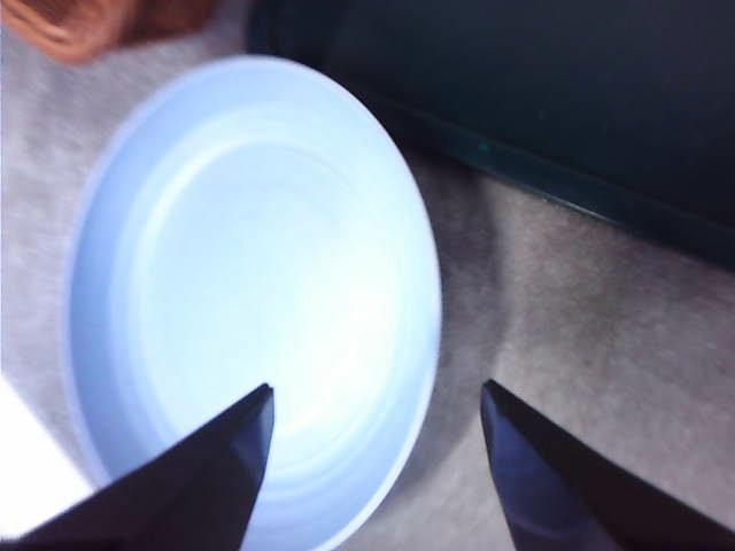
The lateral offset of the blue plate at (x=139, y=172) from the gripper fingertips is 0.11 m to the left.
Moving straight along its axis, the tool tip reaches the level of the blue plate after 0.13 m.
